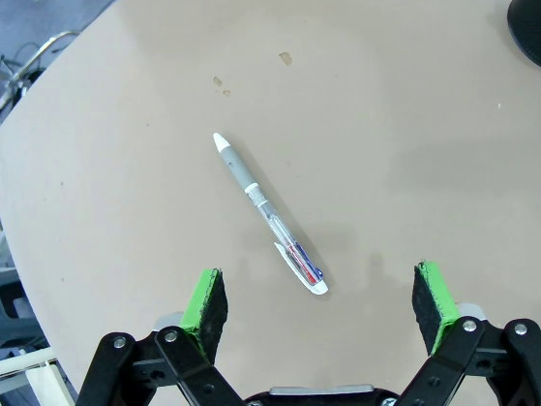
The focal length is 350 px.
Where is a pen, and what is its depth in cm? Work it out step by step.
Position in the image: (311, 275)
Endpoints: (214, 140), (322, 292)
Size in pixels = √((322 − 214)² + (292 − 140)²) = 186 px
Actual size ≈ 13.6 cm
Distance from the camera = focal length × actual size ÷ size in pixels = 350 × 13.6 ÷ 186 = 25.6 cm
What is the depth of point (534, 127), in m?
0.229
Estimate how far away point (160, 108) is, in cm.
27.4
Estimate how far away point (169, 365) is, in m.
0.086
